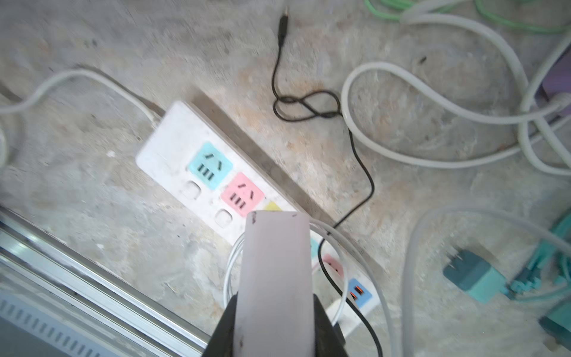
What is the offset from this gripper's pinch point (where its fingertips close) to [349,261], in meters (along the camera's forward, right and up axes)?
(0.132, 0.085, -0.023)

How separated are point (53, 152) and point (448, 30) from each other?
44.0cm

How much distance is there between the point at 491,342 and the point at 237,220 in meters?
0.395

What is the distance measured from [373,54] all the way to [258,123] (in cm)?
13.7

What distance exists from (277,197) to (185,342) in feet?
0.786

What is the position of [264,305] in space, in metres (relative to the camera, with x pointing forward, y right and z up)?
(0.068, -0.003, -0.036)

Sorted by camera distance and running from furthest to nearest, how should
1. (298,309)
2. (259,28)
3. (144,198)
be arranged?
(144,198) > (259,28) > (298,309)

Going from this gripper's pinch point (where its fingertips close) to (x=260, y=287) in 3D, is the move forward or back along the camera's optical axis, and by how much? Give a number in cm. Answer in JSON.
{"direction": "back", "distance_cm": 2.4}

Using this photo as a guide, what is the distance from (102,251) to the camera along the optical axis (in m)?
0.253

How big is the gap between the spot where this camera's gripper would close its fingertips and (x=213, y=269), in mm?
187

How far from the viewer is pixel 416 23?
0.661 feet

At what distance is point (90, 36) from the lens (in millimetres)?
203

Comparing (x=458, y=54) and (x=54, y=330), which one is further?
(x=54, y=330)

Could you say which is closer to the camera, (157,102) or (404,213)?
(157,102)

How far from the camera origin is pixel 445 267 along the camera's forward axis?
0.844 ft

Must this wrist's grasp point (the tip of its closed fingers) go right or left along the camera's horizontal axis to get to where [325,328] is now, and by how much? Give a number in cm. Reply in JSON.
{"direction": "right", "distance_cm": 1.9}

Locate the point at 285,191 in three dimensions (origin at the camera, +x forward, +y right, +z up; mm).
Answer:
(228, 11, 1)

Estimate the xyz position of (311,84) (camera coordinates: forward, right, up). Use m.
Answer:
(0.213, 0.039, 0.107)

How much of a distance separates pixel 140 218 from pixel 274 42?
0.240 m

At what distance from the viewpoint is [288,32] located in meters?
0.203

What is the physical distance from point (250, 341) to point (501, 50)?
0.333 metres

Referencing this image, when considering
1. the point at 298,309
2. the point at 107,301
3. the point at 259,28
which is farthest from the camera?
the point at 107,301

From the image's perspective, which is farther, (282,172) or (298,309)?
(282,172)

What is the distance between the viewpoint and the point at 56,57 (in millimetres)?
207

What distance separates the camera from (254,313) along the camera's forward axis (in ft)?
0.221

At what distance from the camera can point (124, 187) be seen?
0.236 m

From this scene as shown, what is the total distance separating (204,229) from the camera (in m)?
0.247
